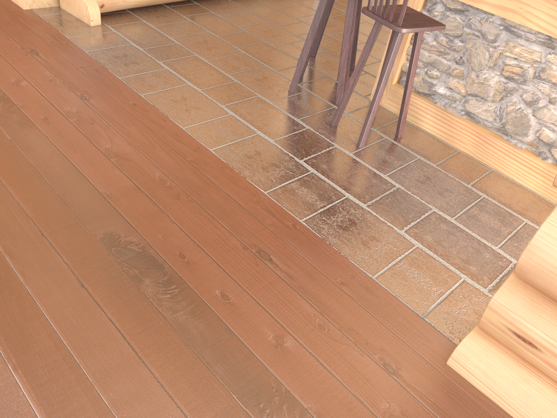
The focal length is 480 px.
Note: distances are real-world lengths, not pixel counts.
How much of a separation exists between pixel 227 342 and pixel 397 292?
0.90 m

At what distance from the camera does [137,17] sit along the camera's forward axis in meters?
4.63

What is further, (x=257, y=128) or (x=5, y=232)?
(x=257, y=128)

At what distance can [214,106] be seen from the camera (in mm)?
3537

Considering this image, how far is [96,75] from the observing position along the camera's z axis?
3.61 metres

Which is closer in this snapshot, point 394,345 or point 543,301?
point 543,301

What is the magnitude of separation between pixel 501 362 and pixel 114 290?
5.51ft

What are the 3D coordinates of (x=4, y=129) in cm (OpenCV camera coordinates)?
(-166, -48, 291)

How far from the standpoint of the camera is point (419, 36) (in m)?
3.13

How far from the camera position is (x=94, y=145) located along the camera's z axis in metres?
2.93

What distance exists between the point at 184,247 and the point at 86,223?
1.66ft

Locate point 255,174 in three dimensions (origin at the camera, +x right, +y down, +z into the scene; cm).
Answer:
(-14, -21, 297)

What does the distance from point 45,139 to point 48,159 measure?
0.21 m

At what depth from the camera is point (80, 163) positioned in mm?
2780

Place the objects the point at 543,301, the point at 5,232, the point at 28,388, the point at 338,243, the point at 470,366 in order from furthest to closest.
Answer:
the point at 338,243
the point at 5,232
the point at 470,366
the point at 543,301
the point at 28,388

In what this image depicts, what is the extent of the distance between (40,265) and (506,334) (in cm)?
202

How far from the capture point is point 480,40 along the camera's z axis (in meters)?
3.30

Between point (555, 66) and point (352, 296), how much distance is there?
2.05m

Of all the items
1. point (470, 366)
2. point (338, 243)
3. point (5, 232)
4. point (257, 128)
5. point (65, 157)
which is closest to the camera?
point (470, 366)

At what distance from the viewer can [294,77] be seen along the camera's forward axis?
3854 millimetres

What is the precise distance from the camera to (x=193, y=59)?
162 inches

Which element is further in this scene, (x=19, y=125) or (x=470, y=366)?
(x=19, y=125)

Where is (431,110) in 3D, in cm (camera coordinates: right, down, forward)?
(117, -76, 370)
